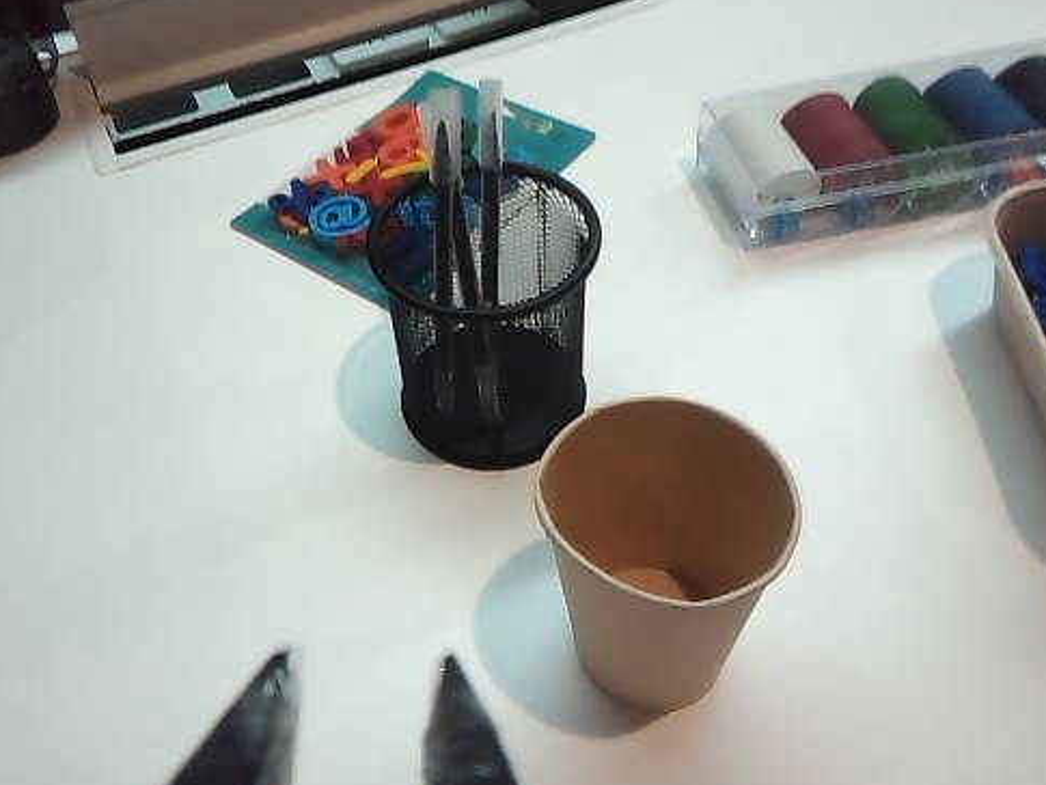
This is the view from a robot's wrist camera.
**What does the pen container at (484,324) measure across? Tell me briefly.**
Something like 3.0 inches.

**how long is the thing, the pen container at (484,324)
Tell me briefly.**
Looks like 4.8 inches.

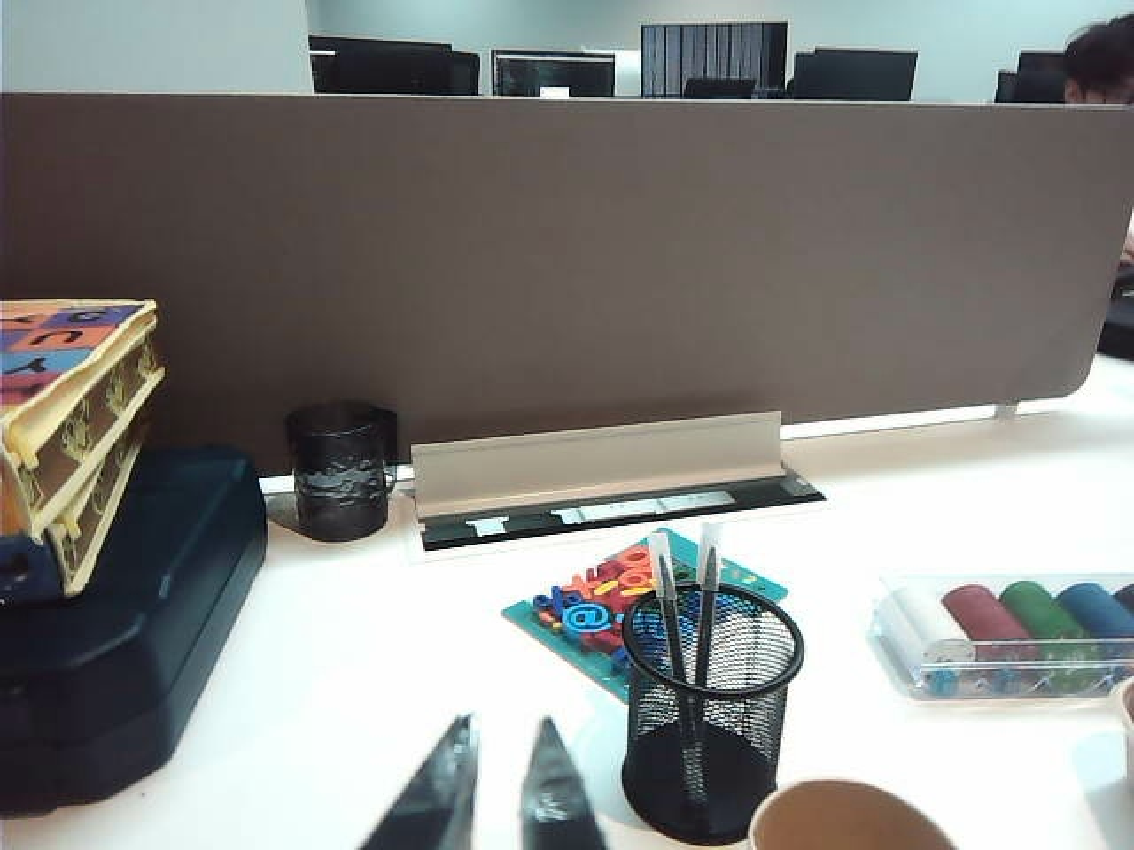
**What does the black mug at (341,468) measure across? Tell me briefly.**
Something like 3.1 inches.

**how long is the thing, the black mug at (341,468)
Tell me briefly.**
Looks like 4.7 inches.

